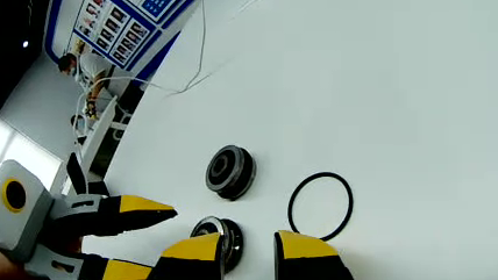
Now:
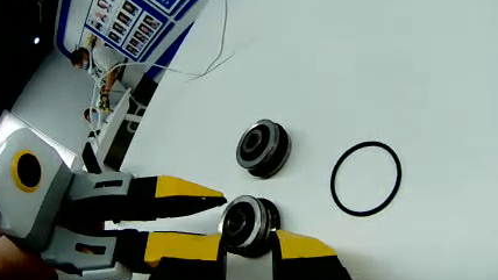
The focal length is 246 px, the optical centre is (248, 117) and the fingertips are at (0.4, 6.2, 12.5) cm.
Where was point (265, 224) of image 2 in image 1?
[228, 243]
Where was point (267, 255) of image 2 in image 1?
[230, 271]
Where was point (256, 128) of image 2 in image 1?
[223, 153]
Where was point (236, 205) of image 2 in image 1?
[203, 225]
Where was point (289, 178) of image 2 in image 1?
[252, 201]
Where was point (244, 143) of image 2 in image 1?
[212, 167]
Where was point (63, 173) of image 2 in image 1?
[45, 198]
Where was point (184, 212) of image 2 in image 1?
[144, 226]
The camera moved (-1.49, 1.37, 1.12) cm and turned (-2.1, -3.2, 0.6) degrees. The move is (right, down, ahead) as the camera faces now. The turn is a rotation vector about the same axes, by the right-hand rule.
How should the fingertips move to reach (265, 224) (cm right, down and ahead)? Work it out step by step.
Match in image 1: (228, 243)
Lens distortion: too large to triangulate
Depth ≈ 13.9 cm
Right of the camera ≈ 1.0 cm
Down from the camera ≈ 6.5 cm
Offset = (right, down, depth) - fingertips = (1.0, 6.5, 13.9) - (0.4, 6.2, 12.5) = (0.6, 0.3, 1.4) cm
Between the fingers? maybe
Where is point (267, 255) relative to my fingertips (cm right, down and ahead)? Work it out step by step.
Match in image 1: (230, 271)
Lens distortion: too large to triangulate
Depth ≈ 14.2 cm
Right of the camera ≈ 1.2 cm
Down from the camera ≈ 8.9 cm
Offset = (right, down, depth) - fingertips = (1.2, 8.9, 14.2) - (0.4, 6.2, 12.5) = (0.8, 2.7, 1.7) cm
Between the fingers? no
